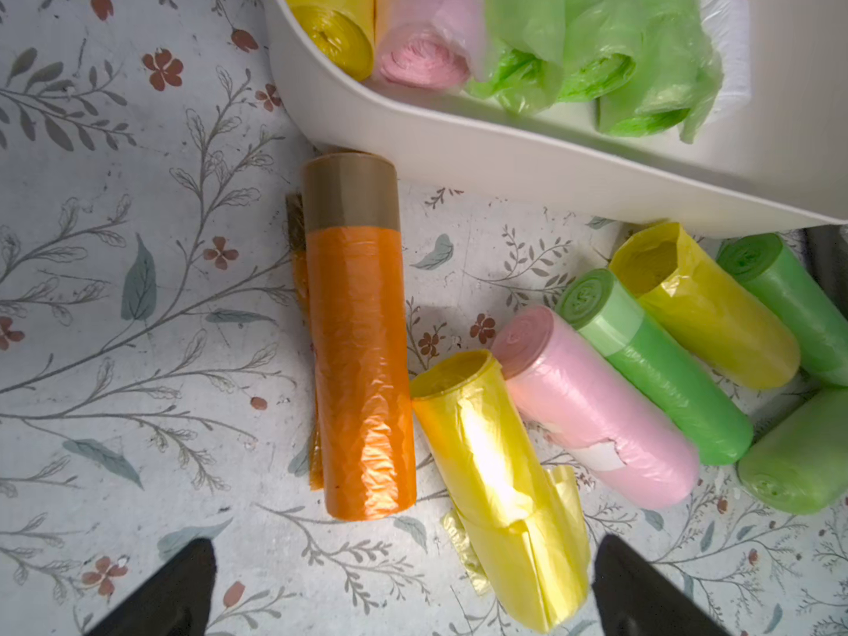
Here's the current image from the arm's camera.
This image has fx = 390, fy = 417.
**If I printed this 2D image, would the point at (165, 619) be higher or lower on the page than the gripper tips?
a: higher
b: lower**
b

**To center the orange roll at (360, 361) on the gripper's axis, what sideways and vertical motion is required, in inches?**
Left 0.7 in, then up 0.2 in.

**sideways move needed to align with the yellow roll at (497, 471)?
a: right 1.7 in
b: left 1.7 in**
a

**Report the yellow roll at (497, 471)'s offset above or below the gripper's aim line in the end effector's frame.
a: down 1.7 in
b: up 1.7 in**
a

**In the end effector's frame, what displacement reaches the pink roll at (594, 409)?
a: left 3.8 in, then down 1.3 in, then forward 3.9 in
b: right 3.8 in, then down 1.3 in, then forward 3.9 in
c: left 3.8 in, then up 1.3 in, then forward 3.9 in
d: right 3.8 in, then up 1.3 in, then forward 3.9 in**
b

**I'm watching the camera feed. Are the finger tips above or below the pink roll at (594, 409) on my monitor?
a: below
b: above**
a

